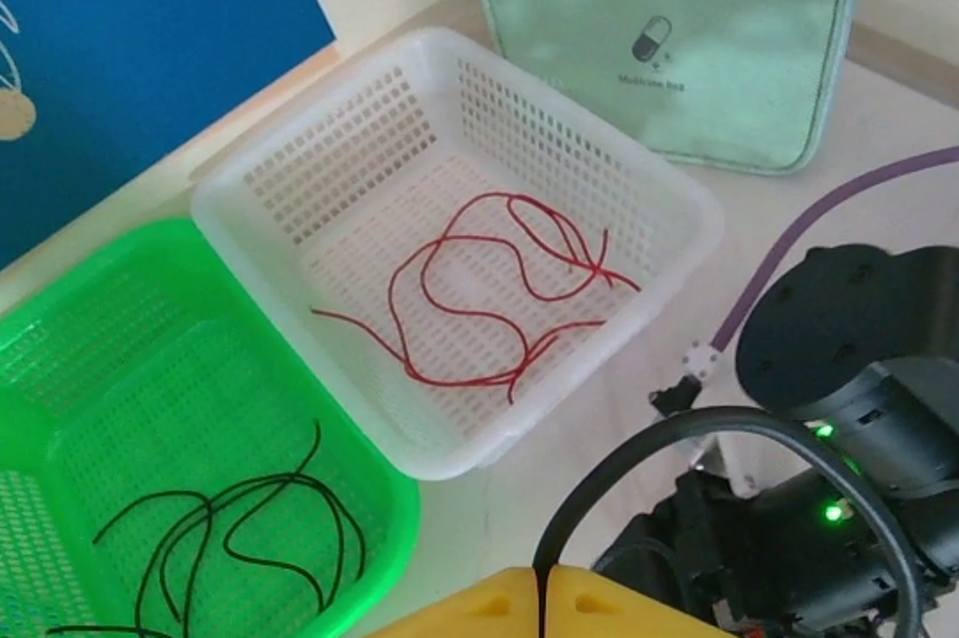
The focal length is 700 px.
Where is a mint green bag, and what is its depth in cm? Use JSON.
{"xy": [699, 34], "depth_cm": 48.5}
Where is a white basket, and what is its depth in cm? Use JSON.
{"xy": [321, 206], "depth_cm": 61.6}
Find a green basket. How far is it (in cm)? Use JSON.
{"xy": [139, 380], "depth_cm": 59.1}
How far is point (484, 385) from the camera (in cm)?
52.5
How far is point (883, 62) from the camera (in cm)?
63.6
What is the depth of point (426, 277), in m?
0.586
